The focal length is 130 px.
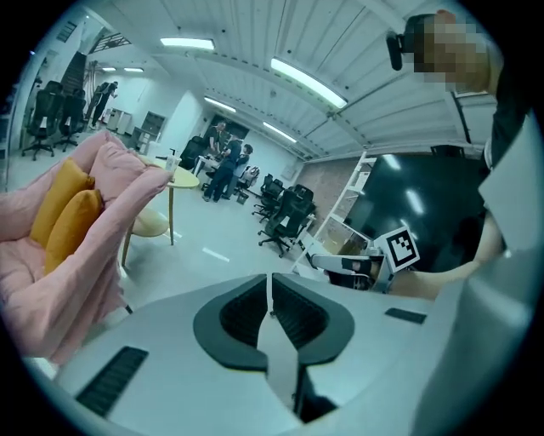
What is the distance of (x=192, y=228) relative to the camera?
1474 millimetres

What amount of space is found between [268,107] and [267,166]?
6.755 feet

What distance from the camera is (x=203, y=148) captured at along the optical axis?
8.554ft

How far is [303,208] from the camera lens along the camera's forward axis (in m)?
1.80

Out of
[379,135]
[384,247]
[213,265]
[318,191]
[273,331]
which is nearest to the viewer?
[384,247]

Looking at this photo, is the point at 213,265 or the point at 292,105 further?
the point at 292,105

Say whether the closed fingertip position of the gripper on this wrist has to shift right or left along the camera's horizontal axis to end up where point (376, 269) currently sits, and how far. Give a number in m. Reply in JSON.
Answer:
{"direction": "right", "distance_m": 0.166}

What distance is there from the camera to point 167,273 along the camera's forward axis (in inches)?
30.88

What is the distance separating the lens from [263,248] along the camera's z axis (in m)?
2.03

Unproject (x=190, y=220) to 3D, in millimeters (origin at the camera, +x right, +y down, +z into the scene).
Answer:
(-1096, 80, 1609)

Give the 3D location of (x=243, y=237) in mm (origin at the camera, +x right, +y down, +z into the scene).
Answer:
(-423, 366, 2009)

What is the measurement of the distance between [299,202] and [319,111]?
1924 millimetres

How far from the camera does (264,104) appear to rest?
3.03 m

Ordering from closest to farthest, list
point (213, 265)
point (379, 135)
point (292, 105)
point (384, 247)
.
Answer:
point (384, 247) → point (213, 265) → point (379, 135) → point (292, 105)

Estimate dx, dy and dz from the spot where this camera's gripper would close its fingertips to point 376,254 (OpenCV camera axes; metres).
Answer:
(0.169, 0.012, 0.060)

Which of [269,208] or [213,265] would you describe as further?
[269,208]

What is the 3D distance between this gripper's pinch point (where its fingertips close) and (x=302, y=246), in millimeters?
3011

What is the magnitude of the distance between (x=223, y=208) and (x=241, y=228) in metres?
0.73

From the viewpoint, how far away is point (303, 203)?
177.5cm

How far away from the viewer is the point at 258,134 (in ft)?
14.53

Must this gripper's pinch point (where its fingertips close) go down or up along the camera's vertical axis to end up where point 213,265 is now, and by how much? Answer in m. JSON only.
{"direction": "down", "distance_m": 0.454}

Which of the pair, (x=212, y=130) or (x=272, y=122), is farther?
(x=272, y=122)

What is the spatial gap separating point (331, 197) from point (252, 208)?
2209mm

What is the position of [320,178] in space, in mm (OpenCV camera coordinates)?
(1561, -1103, 3681)

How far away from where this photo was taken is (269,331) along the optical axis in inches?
31.58

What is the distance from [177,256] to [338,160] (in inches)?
159.09

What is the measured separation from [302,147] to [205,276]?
16.163ft
